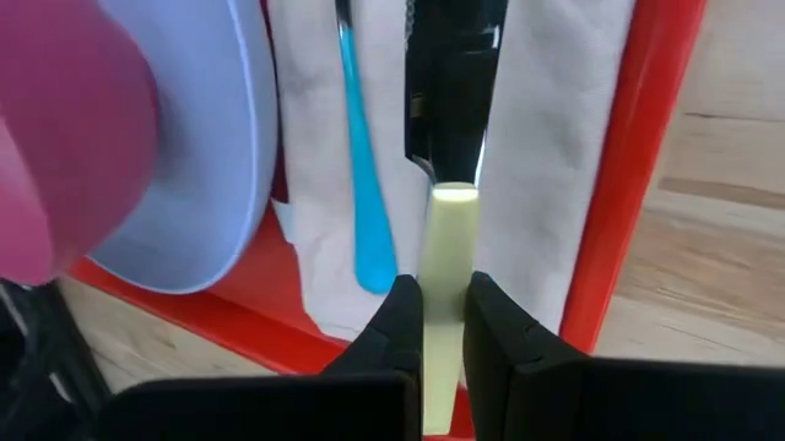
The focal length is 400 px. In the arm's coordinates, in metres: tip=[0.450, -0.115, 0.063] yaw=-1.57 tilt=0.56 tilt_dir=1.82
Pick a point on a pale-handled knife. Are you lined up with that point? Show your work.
Pale-handled knife: at (448, 245)
Spot straight below the gripper: (490, 226)
Error right in the image ≈ 0.005 m, after correcting for the viewing angle (in raw pixels, the point is left of the landing spot)
Error up in the image ≈ 0.018 m, after correcting for the viewing angle (in raw pixels, the point is below the landing spot)
Image right, in the arm's axes = (cos(yaw), sin(yaw)) = (cos(-1.57), sin(-1.57)) = (0.001, -1.000)
Image up, in the arm's axes = (-sin(yaw), cos(yaw)) = (1.000, 0.001)
Move = error right × image right + error up × image up = 0.005 × (0.001, -1.000) + 0.018 × (1.000, 0.001) = (0.018, -0.005) m
New position = tip + move = (0.450, -0.115) + (0.018, -0.005) = (0.468, -0.120) m
Distance to move = √(0.018² + (-0.005)²) = 0.019 m
Lined up (within 0.02 m)? 0.019 < 0.02, so yes
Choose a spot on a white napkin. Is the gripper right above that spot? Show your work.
White napkin: at (547, 146)
Spot straight below the gripper: (490, 226)
Error right in the image ≈ 0.015 m
Error up in the image ≈ 0.032 m
Image right, in the arm's axes = (cos(yaw), sin(yaw)) = (cos(-1.57), sin(-1.57)) = (0.001, -1.000)
Image up, in the arm's axes = (-sin(yaw), cos(yaw)) = (1.000, 0.001)
Move = error right × image right + error up × image up = 0.015 × (0.001, -1.000) + 0.032 × (1.000, 0.001) = (0.032, -0.015) m
New position = tip + move = (0.450, -0.115) + (0.032, -0.015) = (0.482, -0.130) m
Distance to move = √(0.032² + (-0.015)²) = 0.035 m
Lined up (within 0.02 m)? 0.035 ≥ 0.02, so no
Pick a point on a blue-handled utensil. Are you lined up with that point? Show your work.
Blue-handled utensil: at (363, 184)
Spot straight below the gripper: (490, 226)
Error right in the image ≈ -0.053 m
Error up in the image ≈ 0.005 m
Image right, in the arm's axes = (cos(yaw), sin(yaw)) = (cos(-1.57), sin(-1.57)) = (0.001, -1.000)
Image up, in the arm's axes = (-sin(yaw), cos(yaw)) = (1.000, 0.001)
Move = error right × image right + error up × image up = -0.053 × (0.001, -1.000) + 0.005 × (1.000, 0.001) = (0.005, 0.053) m
New position = tip + move = (0.450, -0.115) + (0.005, 0.053) = (0.455, -0.062) m
Distance to move = √(0.005² + 0.053²) = 0.053 m
Lined up (within 0.02 m)? 0.053 ≥ 0.02, so no
